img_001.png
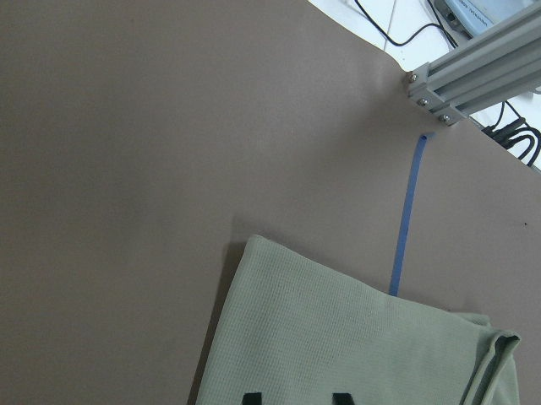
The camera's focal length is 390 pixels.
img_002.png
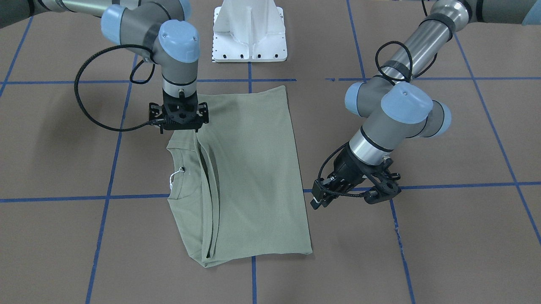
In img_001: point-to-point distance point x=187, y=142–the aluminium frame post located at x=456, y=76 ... 24.7 centimeters
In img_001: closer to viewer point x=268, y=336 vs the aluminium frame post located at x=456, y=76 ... point x=268, y=336
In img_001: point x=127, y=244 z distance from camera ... 24.4 centimeters
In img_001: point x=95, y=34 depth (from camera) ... 25.9 centimeters
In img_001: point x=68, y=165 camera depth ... 23.6 centimeters
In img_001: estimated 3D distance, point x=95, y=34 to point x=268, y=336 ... 23.3 centimeters
